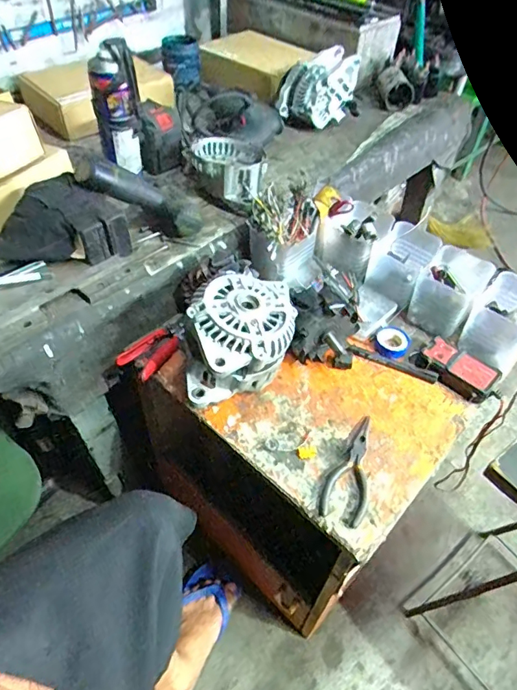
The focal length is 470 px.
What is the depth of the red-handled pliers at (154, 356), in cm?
69.2
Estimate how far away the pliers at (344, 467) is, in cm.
57.8
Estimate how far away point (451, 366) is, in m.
0.665
